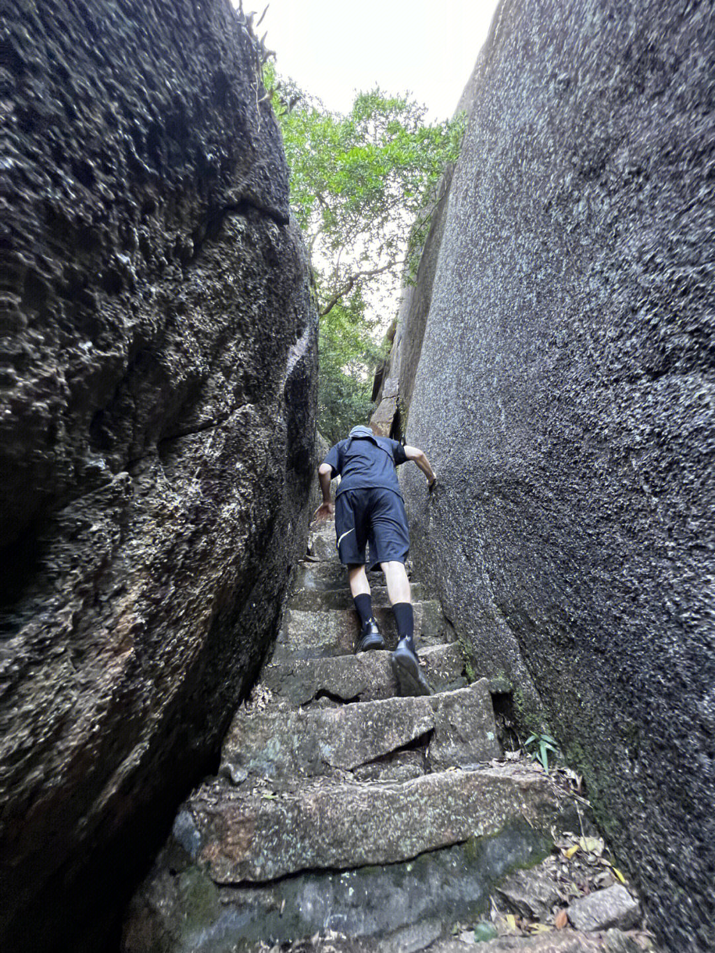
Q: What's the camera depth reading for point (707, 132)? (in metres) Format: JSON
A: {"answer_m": 1.28}
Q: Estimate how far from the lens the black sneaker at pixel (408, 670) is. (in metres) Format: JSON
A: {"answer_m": 2.00}
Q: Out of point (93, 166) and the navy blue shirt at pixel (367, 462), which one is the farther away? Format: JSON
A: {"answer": "navy blue shirt at pixel (367, 462)"}
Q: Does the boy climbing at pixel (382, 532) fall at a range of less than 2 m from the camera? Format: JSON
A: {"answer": false}
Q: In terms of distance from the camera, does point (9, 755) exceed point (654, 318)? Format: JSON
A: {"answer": false}
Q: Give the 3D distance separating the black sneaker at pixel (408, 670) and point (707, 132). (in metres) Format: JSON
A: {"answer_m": 1.95}
